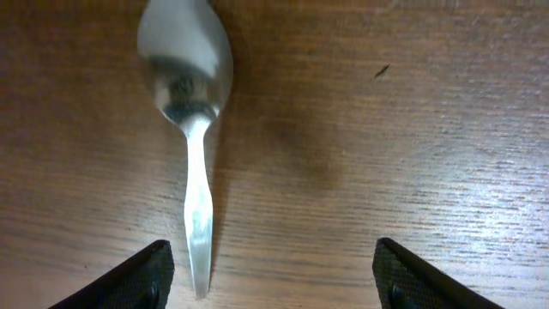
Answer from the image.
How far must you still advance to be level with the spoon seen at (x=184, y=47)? approx. 2.1 cm
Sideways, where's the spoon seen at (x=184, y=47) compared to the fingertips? 2.7 cm left
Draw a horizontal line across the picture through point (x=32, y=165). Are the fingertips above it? no
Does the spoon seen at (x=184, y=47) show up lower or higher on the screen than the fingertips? higher
